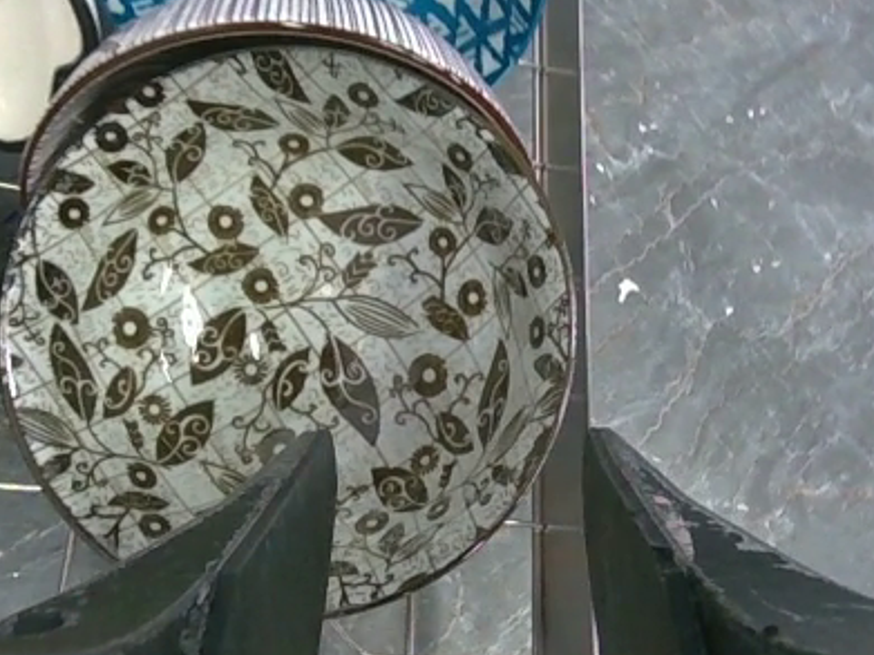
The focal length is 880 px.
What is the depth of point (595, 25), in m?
0.375
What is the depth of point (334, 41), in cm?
15.8
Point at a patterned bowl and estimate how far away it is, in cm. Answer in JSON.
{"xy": [289, 233], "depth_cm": 20.3}
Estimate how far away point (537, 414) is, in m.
0.181
